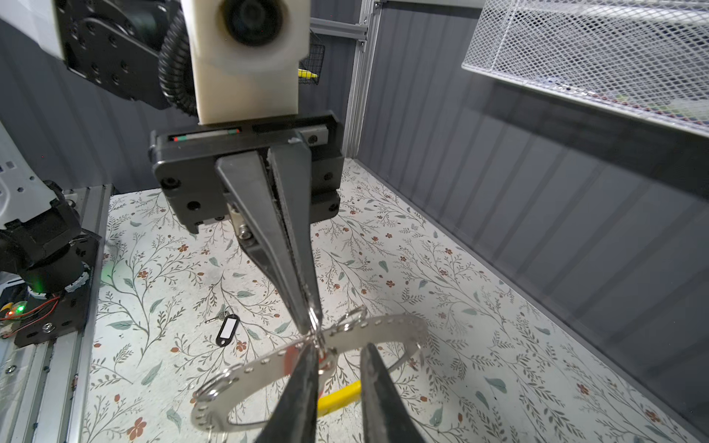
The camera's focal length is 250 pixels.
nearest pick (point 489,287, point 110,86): point 110,86
